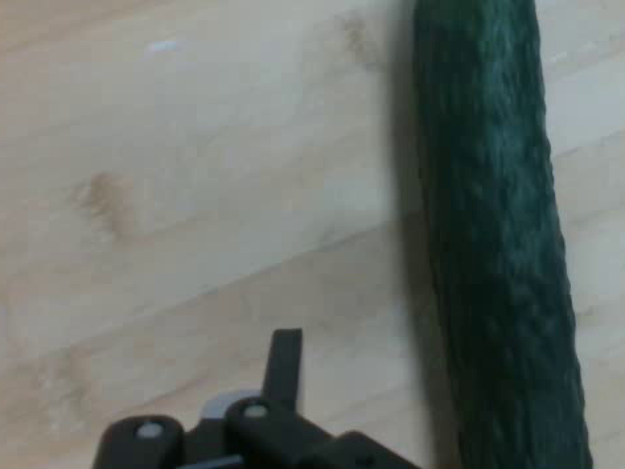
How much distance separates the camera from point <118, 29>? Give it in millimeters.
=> 266 millimeters
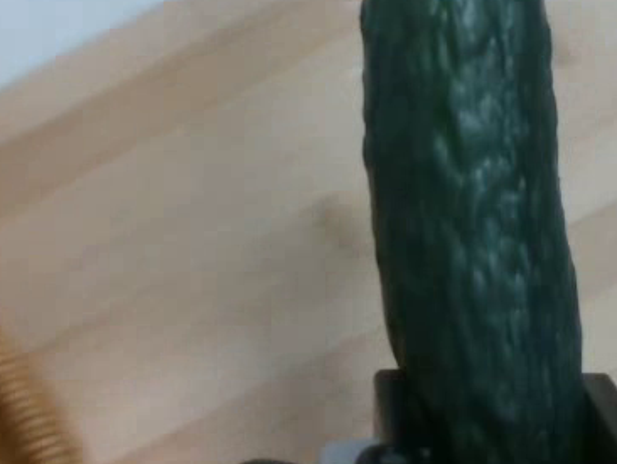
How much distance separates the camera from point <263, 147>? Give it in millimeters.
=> 357 millimeters
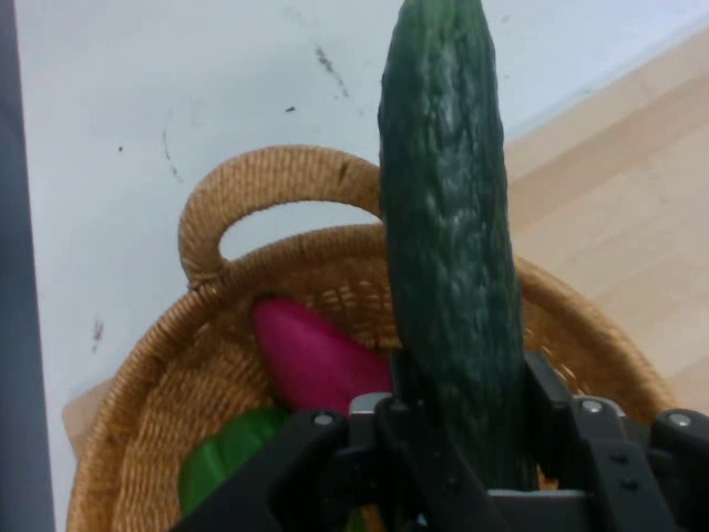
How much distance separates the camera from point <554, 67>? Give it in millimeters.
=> 368 millimeters
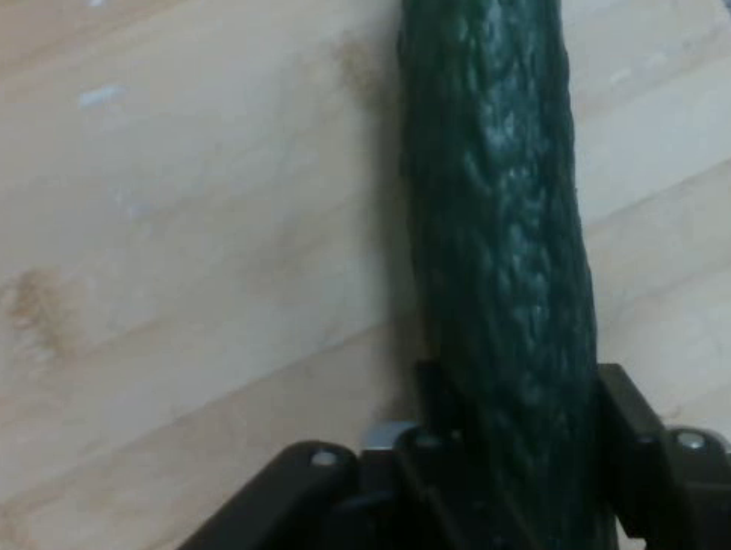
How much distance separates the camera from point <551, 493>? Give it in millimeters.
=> 155 millimeters
